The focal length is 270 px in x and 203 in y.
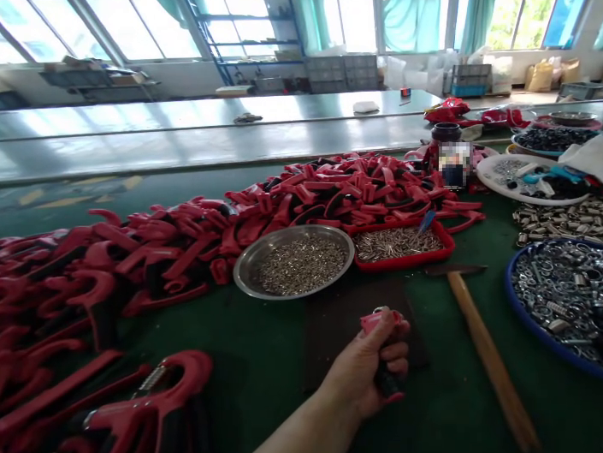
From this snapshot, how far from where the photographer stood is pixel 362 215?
0.53 meters

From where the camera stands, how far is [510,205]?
0.52 meters

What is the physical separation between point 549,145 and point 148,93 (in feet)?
21.62

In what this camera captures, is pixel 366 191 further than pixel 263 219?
No

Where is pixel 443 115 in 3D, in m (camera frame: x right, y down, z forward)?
(0.629, -0.680, 1.041)

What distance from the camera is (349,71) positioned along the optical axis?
4404 millimetres

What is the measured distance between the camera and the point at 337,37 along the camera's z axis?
4118 millimetres

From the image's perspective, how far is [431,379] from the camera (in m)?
0.31

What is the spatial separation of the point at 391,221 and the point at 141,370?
1.393ft

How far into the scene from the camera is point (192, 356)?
405 millimetres

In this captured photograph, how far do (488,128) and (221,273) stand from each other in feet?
3.76

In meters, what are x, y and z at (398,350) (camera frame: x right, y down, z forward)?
(0.106, 0.182, 0.298)

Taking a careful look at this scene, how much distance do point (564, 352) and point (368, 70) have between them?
579.8cm

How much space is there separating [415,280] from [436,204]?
250 mm

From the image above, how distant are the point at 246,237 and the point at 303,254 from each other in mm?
111

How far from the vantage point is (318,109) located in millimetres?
5597

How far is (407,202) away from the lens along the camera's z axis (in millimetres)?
536

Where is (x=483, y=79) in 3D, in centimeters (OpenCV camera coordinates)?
(323.4, -364.5, 382.1)

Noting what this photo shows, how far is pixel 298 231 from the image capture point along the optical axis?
508 millimetres
